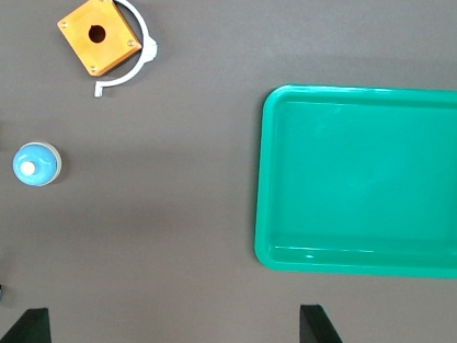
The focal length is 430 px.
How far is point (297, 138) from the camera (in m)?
0.604
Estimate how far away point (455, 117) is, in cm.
59.1
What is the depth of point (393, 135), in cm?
59.9
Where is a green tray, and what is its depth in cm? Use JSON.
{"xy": [379, 179], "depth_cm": 61.0}
